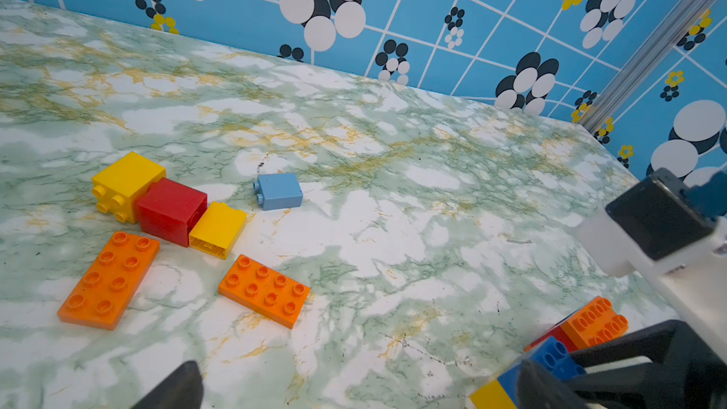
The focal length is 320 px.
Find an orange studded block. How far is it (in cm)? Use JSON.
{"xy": [96, 303], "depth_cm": 20.9}
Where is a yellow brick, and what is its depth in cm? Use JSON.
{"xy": [121, 183], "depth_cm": 25.2}
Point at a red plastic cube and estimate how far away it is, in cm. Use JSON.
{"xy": [172, 205], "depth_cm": 25.4}
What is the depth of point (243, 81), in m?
0.464
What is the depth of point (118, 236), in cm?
24.4
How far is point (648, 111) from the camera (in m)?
0.773
